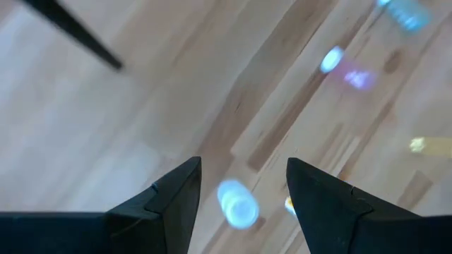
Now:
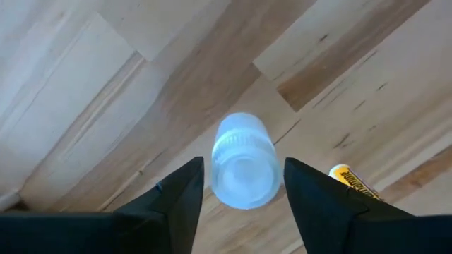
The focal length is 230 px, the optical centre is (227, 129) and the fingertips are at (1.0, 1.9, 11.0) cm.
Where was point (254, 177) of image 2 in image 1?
[247, 209]
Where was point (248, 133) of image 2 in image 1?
[238, 190]
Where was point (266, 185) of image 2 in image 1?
[252, 213]
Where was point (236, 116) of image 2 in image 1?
[226, 183]
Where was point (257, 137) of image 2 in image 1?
[241, 190]
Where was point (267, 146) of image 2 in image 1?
[248, 194]
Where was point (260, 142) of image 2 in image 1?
[244, 192]
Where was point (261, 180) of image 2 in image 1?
[249, 211]
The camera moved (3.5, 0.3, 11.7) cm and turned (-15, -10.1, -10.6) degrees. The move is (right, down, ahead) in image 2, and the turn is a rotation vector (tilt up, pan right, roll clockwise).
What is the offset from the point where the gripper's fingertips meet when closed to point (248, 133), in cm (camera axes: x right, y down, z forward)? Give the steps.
Same point in image 1: (238, 190)
Lens distortion: small
Corrected for the turn = (238, 190) rotated by (15, 10.1, 10.6) degrees = (272, 134)
Shift in x = 272 - 248 = 24 px
Pixels from centre = 272 - 227 = 45 px
Depth = (focal length * move right - pixels from centre * move ahead) / shift = (230 * 3.5 - 45 * 11.7) / 24 = (805 - 526.5) / 24 = 278.5 / 24 = 11.6 cm
Right of the camera = (x - centre x) * depth / focal length = (248 - 227) * 11.6 / 230 = 1.1 cm
Down from the camera = (y - centre y) * depth / focal length = (133 - 129) * 11.6 / 230 = 0.2 cm
From the fingertips = (right, down, depth) - fingertips = (1.1, 0.2, 11.6) - (1.0, 1.9, 11.0) = (0.1, -1.7, 0.6) cm
Would the fingertips close on that exact spot? maybe
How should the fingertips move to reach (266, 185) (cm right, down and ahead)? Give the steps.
Same point in image 1: (252, 213)
Lens distortion: small
Corrected for the turn = (252, 213) rotated by (15, 10.1, 10.6) degrees = (281, 158)
Shift in y = 158 - 185 = -27 px
Pixels from centre = 158 - 129 = 29 px
Depth = (focal length * move down - pixels from centre * move ahead) / shift = (230 * 0.3 - 29 * 11.7) / (-27) = (69 - 339.3) / (-27) = -270.3 / (-27) = 10.0 cm
Right of the camera = (x - centre x) * depth / focal length = (266 - 227) * 10.0 / 230 = 1.7 cm
Down from the camera = (y - centre y) * depth / focal length = (185 - 129) * 10.0 / 230 = 2.4 cm
From the fingertips = (right, down, depth) - fingertips = (1.7, 2.4, 10.0) - (1.0, 1.9, 11.0) = (0.7, 0.5, -1.0) cm
Would the fingertips close on that exact spot? yes
